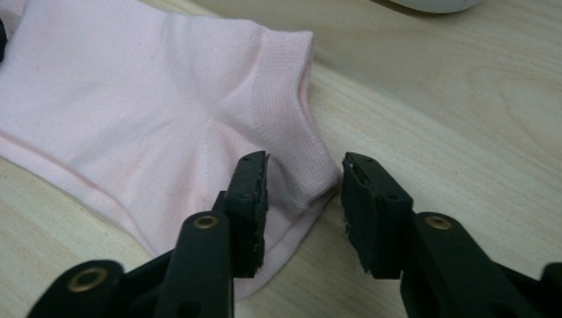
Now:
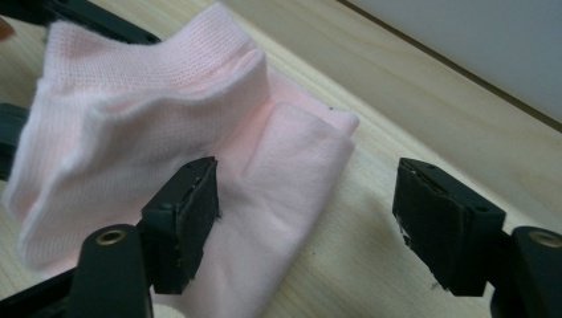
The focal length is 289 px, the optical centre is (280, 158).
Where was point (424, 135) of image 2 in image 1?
[234, 14]
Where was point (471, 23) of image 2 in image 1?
out of view
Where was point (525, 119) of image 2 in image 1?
out of view
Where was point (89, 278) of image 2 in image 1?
on the gripper
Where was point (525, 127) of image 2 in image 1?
out of view
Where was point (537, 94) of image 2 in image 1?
out of view
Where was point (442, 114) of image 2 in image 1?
out of view
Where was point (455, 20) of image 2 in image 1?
out of view
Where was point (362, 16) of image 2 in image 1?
out of view
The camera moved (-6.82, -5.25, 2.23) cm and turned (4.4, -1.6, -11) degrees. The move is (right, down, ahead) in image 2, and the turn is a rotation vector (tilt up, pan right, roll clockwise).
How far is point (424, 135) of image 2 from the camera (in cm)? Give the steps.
Match in image 1: (234, 14)
Lens distortion: small
Without the rotation = (234, 14) rotated by (-4.4, 1.6, 11) degrees = (269, 36)
Parallax in x = 269 - 424 = -155 px
Pixels from centre = 269 - 280 = -11 px
Depth = (focal length * move right - pixels from centre * move ahead) / parallax = (289 * (-6.82) - (-11) * 2.23) / (-155) = (-1970.98 - (-24.53)) / (-155) = -1946.45 / (-155) = 12.6 cm
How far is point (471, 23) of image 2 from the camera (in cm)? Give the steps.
Match in image 1: out of view, so can't triangulate
Depth ≈ 11.2 cm
